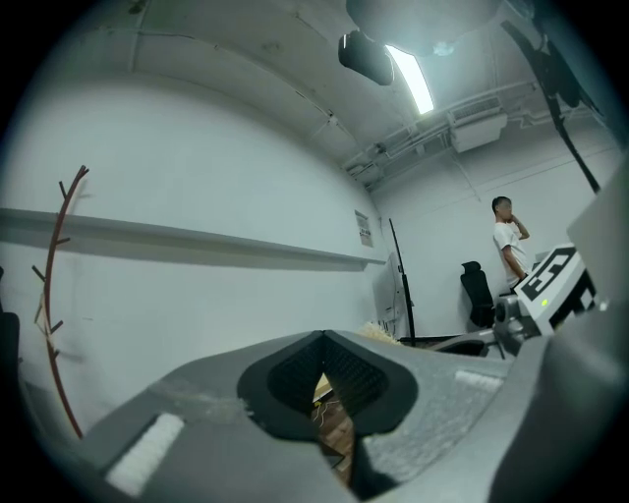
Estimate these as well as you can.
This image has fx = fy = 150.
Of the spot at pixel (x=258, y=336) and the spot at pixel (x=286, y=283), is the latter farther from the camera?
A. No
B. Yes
B
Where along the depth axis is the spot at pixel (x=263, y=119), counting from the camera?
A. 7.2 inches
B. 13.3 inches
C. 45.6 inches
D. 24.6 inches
C
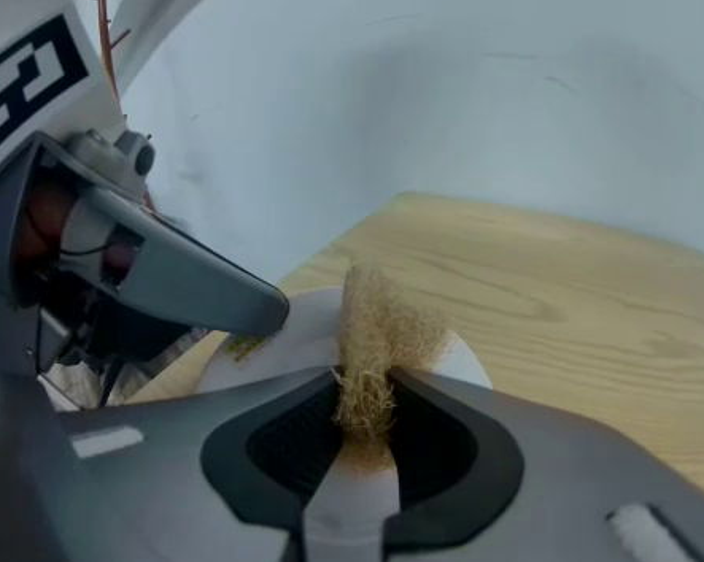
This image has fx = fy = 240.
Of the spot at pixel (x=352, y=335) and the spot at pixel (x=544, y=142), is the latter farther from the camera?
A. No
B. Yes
B
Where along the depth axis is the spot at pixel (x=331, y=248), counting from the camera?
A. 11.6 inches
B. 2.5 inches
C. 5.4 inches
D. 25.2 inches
A
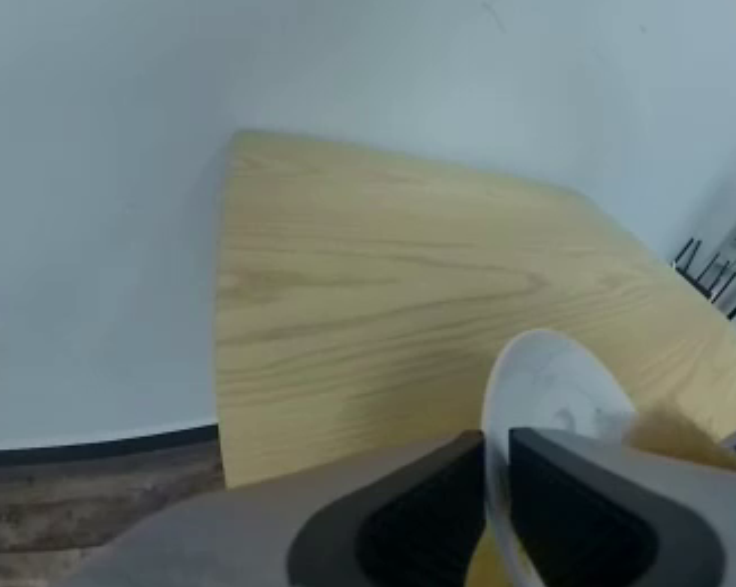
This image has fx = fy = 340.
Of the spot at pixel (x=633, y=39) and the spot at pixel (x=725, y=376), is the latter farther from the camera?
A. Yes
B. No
B
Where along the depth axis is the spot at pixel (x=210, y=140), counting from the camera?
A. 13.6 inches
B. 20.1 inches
A
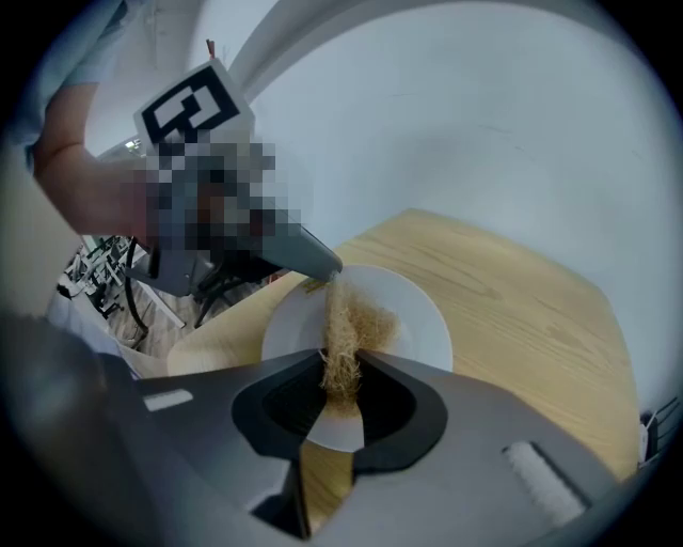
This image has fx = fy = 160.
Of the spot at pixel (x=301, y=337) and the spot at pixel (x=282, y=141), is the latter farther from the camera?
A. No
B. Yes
B
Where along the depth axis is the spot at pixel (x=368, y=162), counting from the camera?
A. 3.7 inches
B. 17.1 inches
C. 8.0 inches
B
